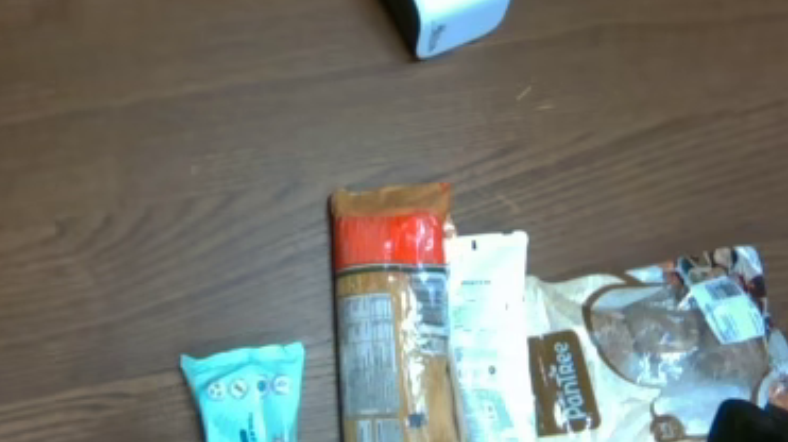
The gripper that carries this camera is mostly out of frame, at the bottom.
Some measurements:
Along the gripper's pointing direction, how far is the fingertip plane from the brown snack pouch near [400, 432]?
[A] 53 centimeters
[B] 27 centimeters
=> [B] 27 centimeters
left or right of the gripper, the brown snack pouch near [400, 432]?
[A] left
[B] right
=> [B] right
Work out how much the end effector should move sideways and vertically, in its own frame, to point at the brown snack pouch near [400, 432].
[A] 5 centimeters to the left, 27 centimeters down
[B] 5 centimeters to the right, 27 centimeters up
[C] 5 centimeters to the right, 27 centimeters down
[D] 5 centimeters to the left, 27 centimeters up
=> [C] 5 centimeters to the right, 27 centimeters down
